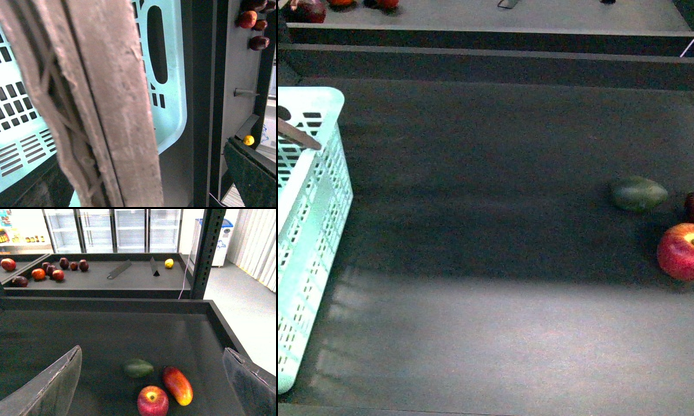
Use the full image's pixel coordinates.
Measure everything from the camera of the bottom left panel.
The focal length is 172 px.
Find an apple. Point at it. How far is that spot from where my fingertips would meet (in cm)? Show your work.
Where the fingertips would meet: pixel (151, 353), depth ≈ 10.0 cm
Apple: pixel (152, 401), depth ≈ 42.2 cm
Ahead = object depth - fingertip depth = 42.2 - 10.0 = 32.2 cm
Right of the fingertips ≈ 2.7 cm
Down from the fingertips ≈ 19.3 cm
Distance = sqrt(ahead^2 + right^2 + down^2) = sqrt(32.2^2 + 2.7^2 + 19.3^2) = 37.6 cm
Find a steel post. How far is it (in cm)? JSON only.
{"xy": [207, 252], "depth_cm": 70.8}
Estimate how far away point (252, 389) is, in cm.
7.7
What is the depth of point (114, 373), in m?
0.555
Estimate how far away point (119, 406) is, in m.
0.467
